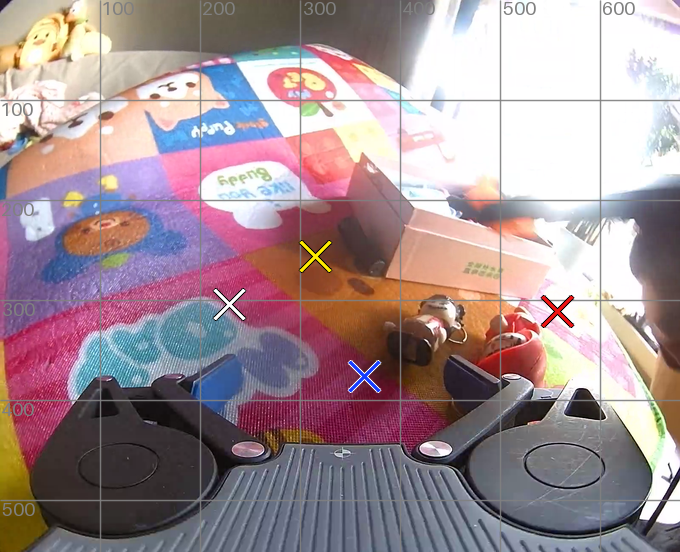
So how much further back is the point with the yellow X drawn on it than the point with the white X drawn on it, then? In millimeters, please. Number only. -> 78
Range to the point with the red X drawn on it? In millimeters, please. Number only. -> 329
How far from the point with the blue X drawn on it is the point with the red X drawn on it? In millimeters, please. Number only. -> 297
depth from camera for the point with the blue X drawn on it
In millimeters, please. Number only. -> 180
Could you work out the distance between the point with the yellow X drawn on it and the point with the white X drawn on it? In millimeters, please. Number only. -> 100
